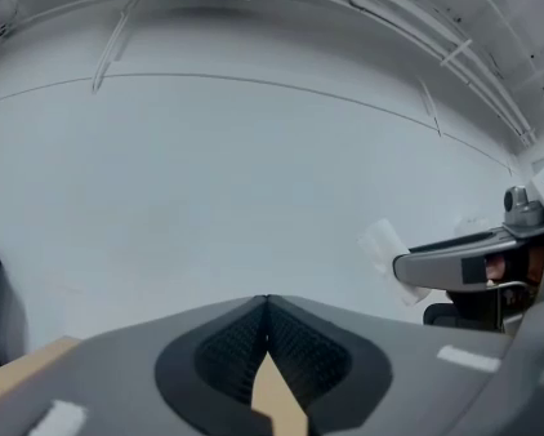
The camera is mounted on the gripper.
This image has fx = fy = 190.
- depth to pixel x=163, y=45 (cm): 91
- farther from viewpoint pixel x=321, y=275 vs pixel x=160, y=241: pixel x=321, y=275
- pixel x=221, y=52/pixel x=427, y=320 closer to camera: pixel x=427, y=320
